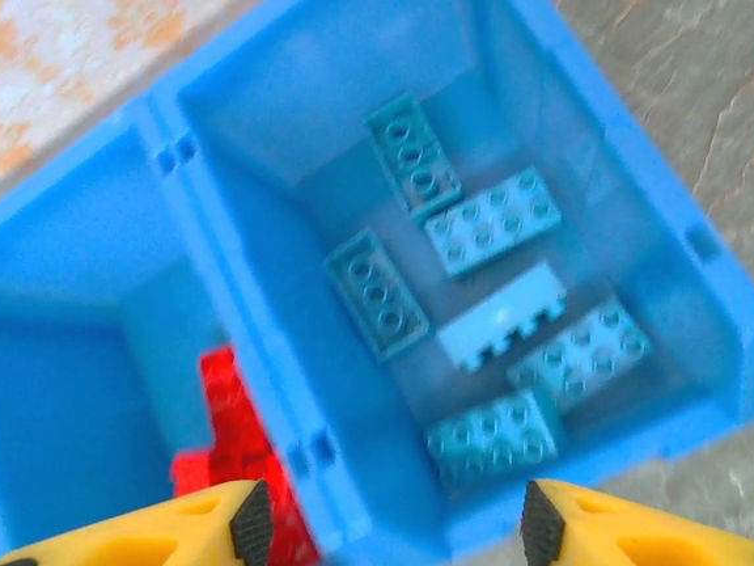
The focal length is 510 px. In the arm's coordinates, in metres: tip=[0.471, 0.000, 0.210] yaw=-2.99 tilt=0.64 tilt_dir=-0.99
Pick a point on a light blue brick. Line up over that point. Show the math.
Light blue brick: at (515, 210)
Spot straight below the gripper: (492, 424)
Offset right in the image ≈ 0.012 m
Offset up in the image ≈ 0.106 m
Image right, in the arm's axes = (cos(yaw), sin(yaw)) = (cos(-2.99), sin(-2.99)) = (-0.989, -0.151)
Image up, in the arm's axes = (-sin(yaw), cos(yaw)) = (0.151, -0.989)
Move = offset right * image right + offset up * image up = 0.012 * (-0.989, -0.151) + 0.106 * (0.151, -0.989) = (0.004, -0.107) m
Target = tip + move = (0.471, 0.000) + (0.004, -0.107) = (0.475, -0.107) m
Length of the move = sqrt(0.004^2 + (-0.107)^2) = 0.107 m
Lined up before the move (within 0.02 m)? 0.107 >= 0.02, so no
